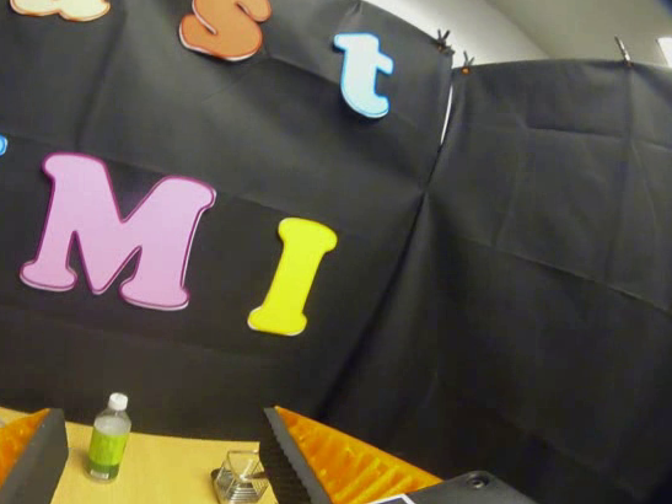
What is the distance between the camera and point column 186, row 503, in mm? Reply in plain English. Point column 186, row 503 has a depth from the camera of 537 millimetres.
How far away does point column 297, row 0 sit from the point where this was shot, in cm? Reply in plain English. In this image, the depth of point column 297, row 0 is roughly 84.0 centimetres.
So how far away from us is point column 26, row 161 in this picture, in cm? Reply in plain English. Along the camera's viewing axis, point column 26, row 161 is 56.8 centimetres out.
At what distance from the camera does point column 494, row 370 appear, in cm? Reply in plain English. Point column 494, row 370 is at a depth of 88.1 centimetres.
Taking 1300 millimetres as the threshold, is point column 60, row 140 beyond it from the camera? nope
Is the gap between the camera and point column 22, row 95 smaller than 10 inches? nope
